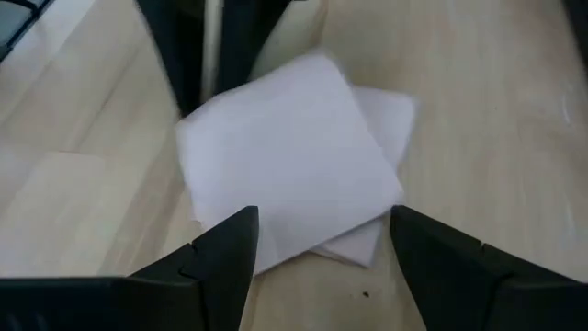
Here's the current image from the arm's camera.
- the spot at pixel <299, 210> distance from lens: 126 mm
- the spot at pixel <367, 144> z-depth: 133 mm
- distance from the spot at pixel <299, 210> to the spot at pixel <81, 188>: 115 mm
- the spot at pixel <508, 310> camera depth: 54 mm
